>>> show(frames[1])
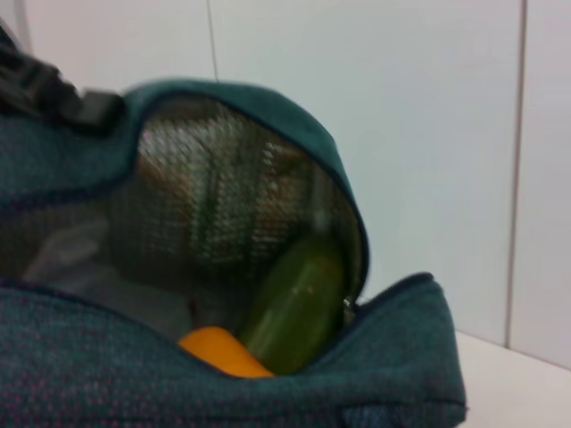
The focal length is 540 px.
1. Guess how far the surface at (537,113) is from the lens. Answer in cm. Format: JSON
{"estimate_cm": 34.9}
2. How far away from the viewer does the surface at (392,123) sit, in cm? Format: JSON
{"estimate_cm": 43.7}
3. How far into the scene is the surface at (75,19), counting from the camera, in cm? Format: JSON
{"estimate_cm": 87.2}
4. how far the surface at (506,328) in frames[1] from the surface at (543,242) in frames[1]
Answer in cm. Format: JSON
{"estimate_cm": 8.1}
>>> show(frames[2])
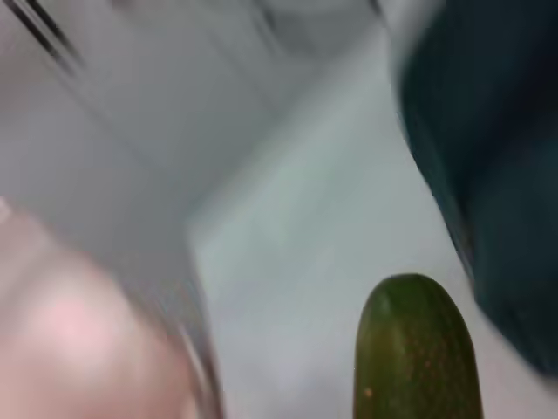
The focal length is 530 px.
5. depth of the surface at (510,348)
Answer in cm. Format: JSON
{"estimate_cm": 36.5}
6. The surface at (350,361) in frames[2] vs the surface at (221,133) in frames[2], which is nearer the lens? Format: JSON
{"estimate": "surface at (350,361) in frames[2]"}
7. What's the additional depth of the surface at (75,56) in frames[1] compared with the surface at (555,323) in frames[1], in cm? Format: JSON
{"estimate_cm": 53.4}
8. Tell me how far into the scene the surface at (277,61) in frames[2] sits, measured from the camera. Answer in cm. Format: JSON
{"estimate_cm": 137.1}
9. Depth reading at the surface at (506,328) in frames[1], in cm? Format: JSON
{"estimate_cm": 41.0}
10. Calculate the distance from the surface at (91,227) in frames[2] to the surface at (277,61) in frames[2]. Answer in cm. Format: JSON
{"estimate_cm": 66.5}
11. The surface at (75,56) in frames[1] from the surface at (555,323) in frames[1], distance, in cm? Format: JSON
{"estimate_cm": 83.2}
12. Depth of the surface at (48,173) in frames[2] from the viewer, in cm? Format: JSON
{"estimate_cm": 135.1}
